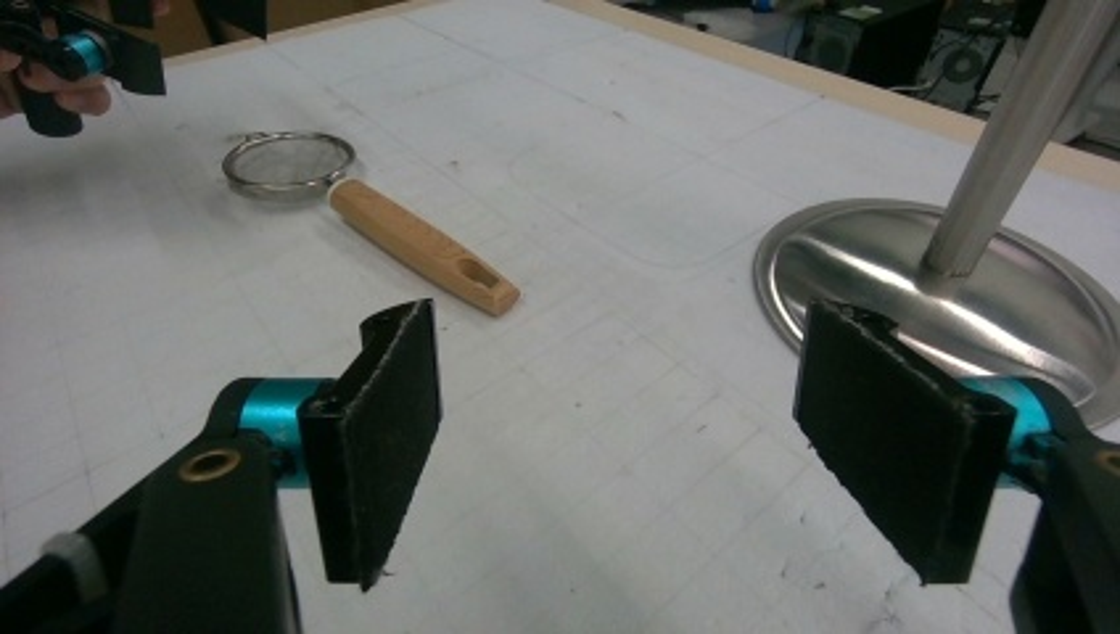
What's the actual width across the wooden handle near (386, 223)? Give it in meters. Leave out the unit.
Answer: 0.02
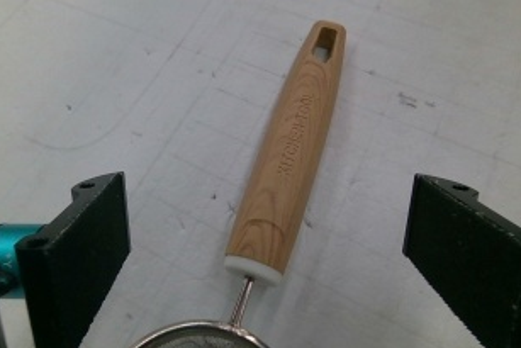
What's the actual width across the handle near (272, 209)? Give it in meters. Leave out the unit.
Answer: 0.02
